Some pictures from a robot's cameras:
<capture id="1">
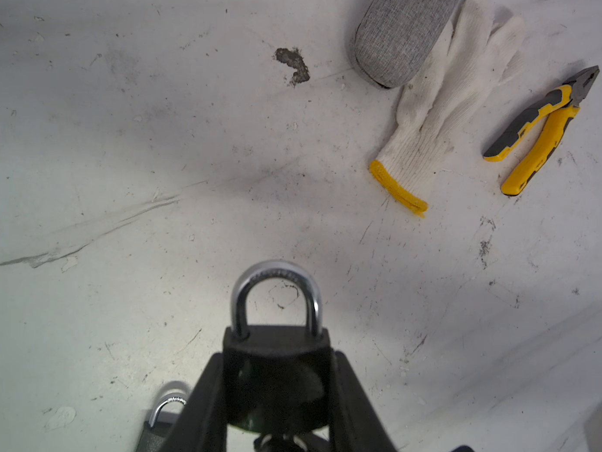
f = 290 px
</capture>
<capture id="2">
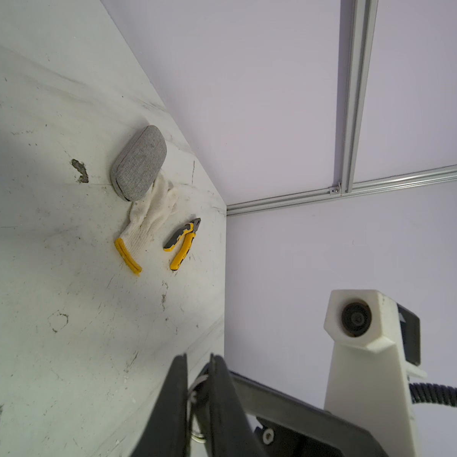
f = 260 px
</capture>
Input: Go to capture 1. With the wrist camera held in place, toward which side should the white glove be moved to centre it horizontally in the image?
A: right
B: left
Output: B
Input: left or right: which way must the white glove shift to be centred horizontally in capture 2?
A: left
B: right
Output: B
